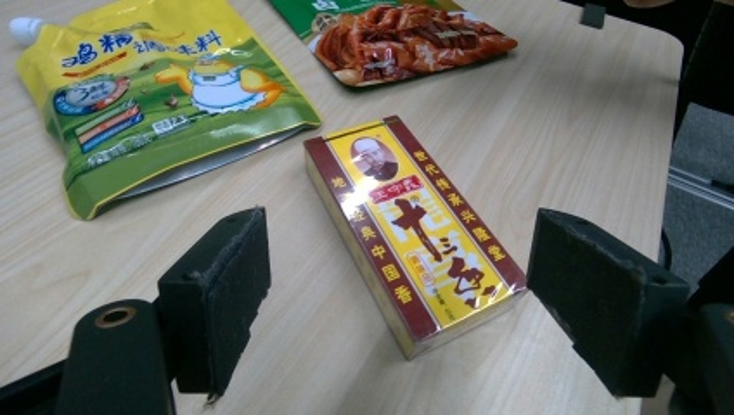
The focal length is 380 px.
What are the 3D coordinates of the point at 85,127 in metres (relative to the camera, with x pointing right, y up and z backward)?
(-0.151, 0.044, -0.200)

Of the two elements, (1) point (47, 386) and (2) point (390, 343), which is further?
(2) point (390, 343)

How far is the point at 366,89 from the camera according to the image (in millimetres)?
271

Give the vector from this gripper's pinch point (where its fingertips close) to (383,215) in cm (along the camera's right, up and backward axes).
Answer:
(-0.2, 0.4, -6.1)

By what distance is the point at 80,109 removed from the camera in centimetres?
20.7

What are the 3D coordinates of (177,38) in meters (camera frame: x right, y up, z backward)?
(-0.140, 0.125, -0.275)

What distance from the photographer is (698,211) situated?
1.094 meters

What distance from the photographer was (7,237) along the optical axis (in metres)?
0.181

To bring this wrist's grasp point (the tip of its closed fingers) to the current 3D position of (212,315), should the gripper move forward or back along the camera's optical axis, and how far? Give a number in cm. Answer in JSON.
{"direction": "back", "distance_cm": 4.8}

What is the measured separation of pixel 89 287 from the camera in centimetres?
16.9

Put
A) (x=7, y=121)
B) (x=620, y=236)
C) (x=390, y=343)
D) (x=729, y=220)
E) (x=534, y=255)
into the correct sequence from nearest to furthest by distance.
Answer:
(x=534, y=255) < (x=390, y=343) < (x=620, y=236) < (x=7, y=121) < (x=729, y=220)

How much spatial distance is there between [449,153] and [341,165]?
0.080 m

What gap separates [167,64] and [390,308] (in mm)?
204

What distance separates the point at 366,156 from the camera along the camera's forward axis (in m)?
0.196

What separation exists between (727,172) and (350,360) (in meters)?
1.576

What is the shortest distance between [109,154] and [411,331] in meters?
0.174

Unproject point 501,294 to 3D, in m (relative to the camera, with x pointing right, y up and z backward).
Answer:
(0.055, -0.036, -0.153)

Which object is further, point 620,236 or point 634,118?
point 634,118

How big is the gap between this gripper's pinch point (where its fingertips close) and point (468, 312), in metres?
0.057

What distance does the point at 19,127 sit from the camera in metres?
0.226

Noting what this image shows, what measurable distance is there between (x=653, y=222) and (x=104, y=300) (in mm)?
288

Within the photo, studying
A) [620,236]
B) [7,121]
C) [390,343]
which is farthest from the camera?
[7,121]

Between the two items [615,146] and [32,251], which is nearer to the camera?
[32,251]

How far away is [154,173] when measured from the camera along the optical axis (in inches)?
7.58

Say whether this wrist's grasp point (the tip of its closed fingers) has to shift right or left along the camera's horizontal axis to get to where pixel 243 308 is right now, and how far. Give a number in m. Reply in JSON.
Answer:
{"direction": "left", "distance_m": 0.036}

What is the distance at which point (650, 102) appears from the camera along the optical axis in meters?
0.286

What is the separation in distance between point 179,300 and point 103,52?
26.2 centimetres
